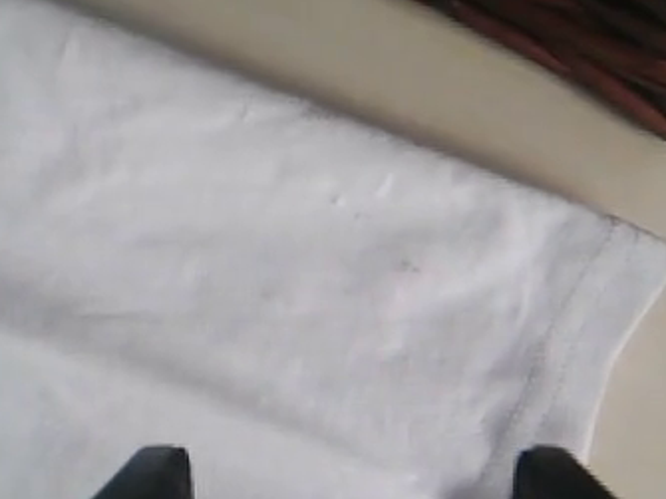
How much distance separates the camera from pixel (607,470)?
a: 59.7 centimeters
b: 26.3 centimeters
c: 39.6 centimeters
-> b
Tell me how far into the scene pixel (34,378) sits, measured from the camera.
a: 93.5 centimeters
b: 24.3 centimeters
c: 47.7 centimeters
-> b
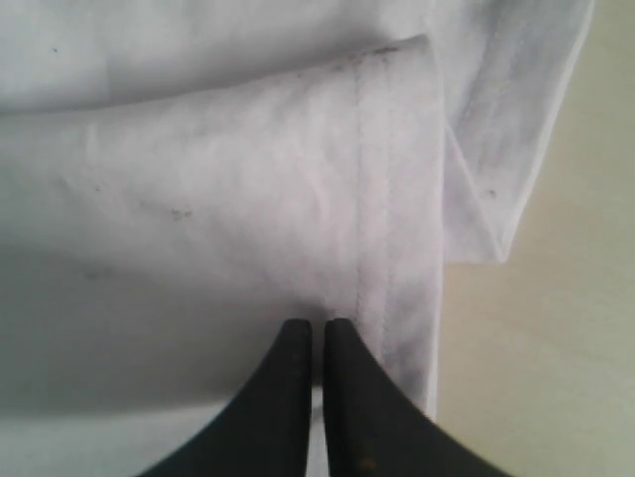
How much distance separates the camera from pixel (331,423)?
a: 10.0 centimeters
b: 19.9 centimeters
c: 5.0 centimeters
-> a
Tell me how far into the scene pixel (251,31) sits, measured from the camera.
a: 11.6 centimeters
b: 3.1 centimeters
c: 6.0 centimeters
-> a
